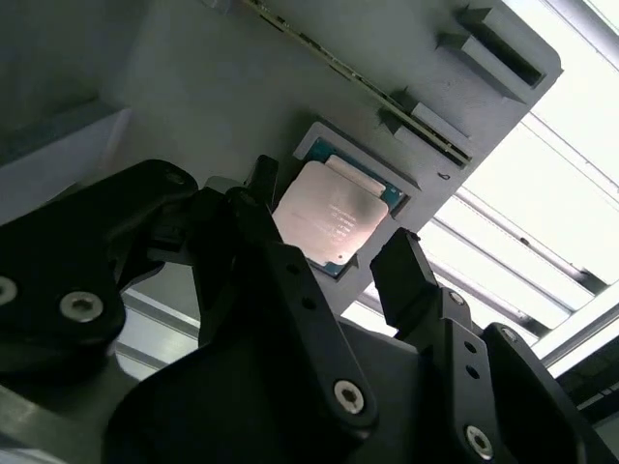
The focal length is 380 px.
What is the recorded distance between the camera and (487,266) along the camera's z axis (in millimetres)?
208

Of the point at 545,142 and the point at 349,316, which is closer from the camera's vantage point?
the point at 545,142

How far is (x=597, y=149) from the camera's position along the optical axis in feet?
0.577

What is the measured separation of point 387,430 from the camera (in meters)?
0.066

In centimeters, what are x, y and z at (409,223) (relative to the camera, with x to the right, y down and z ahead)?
(5.0, -0.3, 18.7)

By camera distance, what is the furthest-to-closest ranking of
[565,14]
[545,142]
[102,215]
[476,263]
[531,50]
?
[476,263]
[545,142]
[565,14]
[531,50]
[102,215]

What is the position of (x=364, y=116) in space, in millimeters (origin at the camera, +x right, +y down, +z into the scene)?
(24, -48, 162)

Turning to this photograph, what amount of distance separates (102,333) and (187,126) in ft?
0.411

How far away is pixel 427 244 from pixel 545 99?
0.276ft

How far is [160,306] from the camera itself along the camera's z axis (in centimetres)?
22.3

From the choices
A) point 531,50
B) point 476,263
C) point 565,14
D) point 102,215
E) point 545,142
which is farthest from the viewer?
point 476,263

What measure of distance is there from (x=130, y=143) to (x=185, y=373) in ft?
0.448

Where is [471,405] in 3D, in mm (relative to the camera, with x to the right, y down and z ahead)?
(31, 33, 72)

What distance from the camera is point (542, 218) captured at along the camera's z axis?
0.635 feet

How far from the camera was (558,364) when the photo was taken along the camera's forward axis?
24.0 centimetres

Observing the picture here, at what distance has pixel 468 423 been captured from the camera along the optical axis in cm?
6.7

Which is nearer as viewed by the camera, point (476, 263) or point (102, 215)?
point (102, 215)

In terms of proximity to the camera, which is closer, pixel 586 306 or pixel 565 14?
pixel 565 14

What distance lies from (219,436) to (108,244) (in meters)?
0.043

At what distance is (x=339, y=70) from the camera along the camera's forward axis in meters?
0.143

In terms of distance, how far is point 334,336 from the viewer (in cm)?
7.2

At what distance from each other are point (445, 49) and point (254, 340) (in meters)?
0.135

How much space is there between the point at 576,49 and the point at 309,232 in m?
0.134
